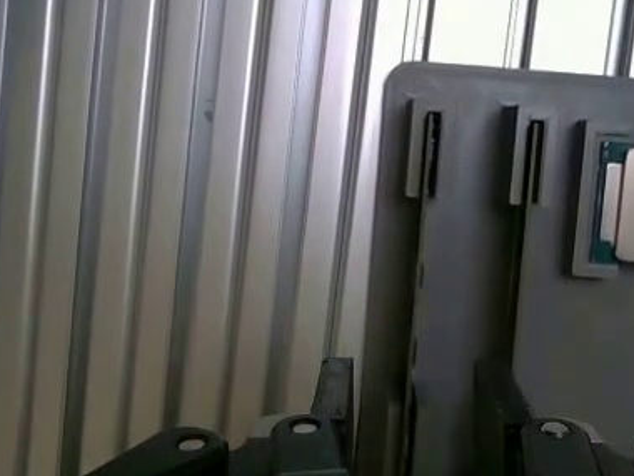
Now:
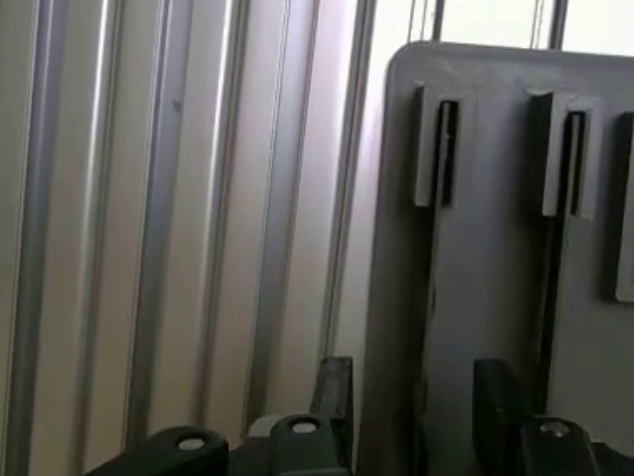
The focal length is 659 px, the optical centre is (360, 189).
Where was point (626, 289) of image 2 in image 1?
[580, 266]
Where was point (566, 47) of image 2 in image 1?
[533, 66]
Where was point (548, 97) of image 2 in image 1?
[514, 108]
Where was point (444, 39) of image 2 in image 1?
[431, 59]
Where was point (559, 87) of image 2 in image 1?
[525, 100]
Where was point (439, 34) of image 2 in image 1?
[427, 55]
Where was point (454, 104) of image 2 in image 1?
[438, 114]
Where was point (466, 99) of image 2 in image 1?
[448, 110]
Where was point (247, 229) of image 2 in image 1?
[268, 218]
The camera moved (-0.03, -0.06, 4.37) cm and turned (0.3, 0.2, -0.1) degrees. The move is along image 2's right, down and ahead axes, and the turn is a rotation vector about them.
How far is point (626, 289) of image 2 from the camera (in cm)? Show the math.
Same point in image 1: (580, 266)
Lens distortion: small
With the camera's turn undone = (580, 266) rotated by (-0.3, -0.2, 0.1) degrees = (577, 270)
Parallax in x = 577 - 626 = -49 px
Pixels from centre = 577 - 360 = 217 px
Depth = (focal length · move right - pixels from centre · move ahead) / parallax = (659 · (-0.03) - 217 · 4.37) / (-49) = (-19.77 - 948.29) / (-49) = -968.06 / (-49) = 19.8 cm
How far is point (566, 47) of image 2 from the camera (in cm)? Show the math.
Same point in image 1: (533, 66)
Lens distortion: small
With the camera's turn undone = (533, 66) rotated by (-0.3, -0.2, 0.1) degrees = (531, 70)
Parallax in x = 531 - 566 = -35 px
Pixels from centre = 531 - 360 = 171 px
Depth = (focal length · move right - pixels from centre · move ahead) / parallax = (659 · (-0.03) - 171 · 4.37) / (-35) = (-19.77 - 747.27) / (-35) = -767.04 / (-35) = 21.9 cm
